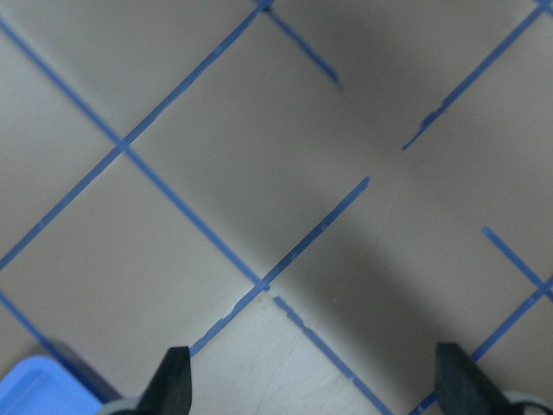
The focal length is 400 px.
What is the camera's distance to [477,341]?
0.481m

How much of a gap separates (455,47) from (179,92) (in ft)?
1.108

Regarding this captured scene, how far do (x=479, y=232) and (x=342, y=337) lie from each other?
20.7 cm

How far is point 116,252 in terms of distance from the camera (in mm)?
486

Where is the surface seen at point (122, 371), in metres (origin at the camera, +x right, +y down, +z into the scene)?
(-0.191, 0.197, 0.487)

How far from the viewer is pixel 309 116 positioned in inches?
19.03

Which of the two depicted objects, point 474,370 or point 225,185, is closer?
point 474,370

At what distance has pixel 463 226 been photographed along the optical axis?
0.481 m

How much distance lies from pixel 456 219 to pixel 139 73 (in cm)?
42.1

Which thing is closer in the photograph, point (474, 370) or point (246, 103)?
point (474, 370)

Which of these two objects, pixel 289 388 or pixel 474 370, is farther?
pixel 289 388

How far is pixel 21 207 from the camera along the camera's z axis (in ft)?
1.599

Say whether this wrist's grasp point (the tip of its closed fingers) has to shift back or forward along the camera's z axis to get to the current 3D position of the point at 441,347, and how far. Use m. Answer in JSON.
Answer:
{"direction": "back", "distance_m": 0.019}

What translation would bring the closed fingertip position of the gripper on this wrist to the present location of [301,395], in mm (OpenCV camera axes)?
(14, 168, 324)

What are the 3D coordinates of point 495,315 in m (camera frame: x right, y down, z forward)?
(0.260, 0.127, 0.481)

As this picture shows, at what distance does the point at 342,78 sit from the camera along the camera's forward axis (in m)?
0.483

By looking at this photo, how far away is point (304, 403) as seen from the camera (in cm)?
48.4

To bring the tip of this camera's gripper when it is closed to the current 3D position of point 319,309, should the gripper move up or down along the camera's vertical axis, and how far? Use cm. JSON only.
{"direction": "down", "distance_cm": 6.3}

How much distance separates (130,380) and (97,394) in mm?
45

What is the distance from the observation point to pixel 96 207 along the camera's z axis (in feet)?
1.596

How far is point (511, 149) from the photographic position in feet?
1.578

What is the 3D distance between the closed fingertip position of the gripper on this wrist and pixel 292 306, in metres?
0.329

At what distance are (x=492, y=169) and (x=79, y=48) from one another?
519 mm

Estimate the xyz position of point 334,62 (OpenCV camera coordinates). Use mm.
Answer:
(67, -176, 483)

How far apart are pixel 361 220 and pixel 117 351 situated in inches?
13.20
